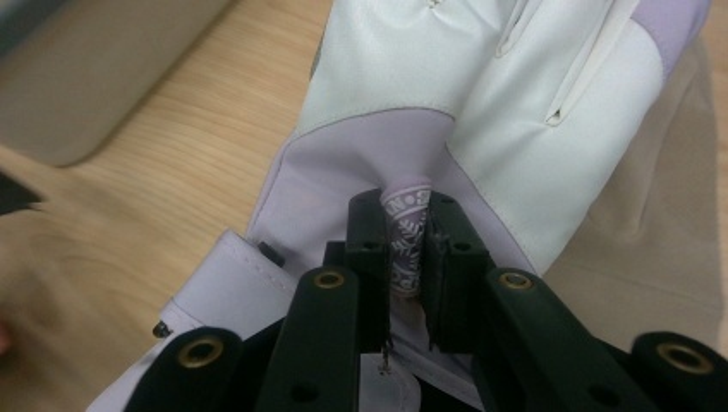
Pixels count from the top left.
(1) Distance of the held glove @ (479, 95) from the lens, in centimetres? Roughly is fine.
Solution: 11 centimetres.
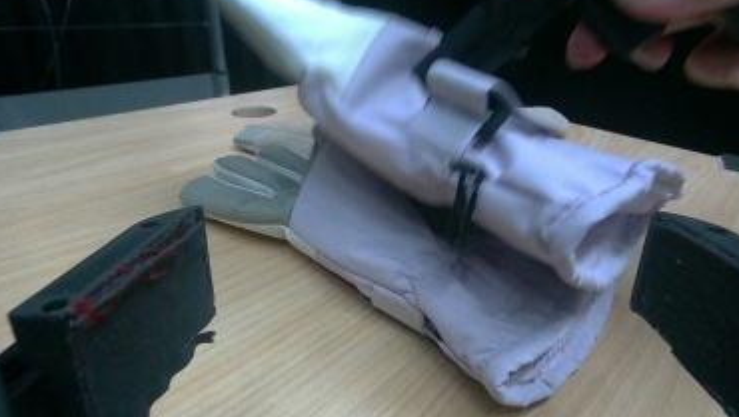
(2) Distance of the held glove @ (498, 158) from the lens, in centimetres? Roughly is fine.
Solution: 16 centimetres.
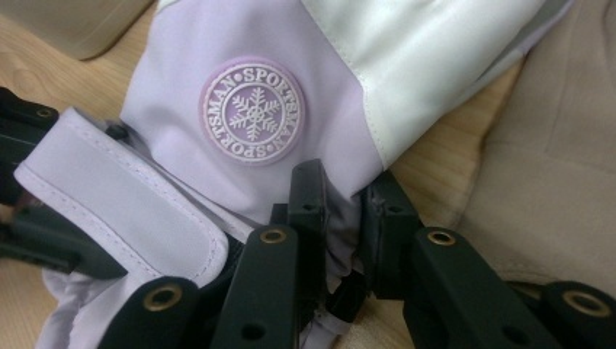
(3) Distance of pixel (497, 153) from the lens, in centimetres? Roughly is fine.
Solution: 12 centimetres.
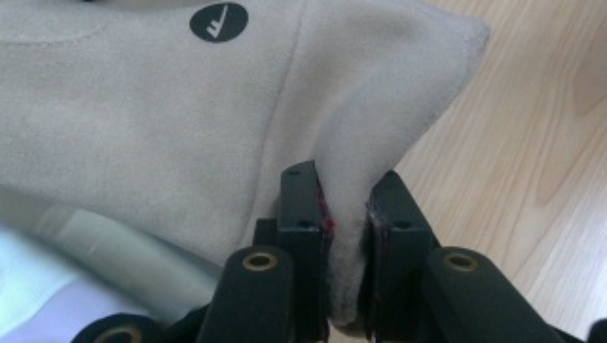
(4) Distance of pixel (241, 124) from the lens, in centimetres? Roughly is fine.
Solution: 12 centimetres.
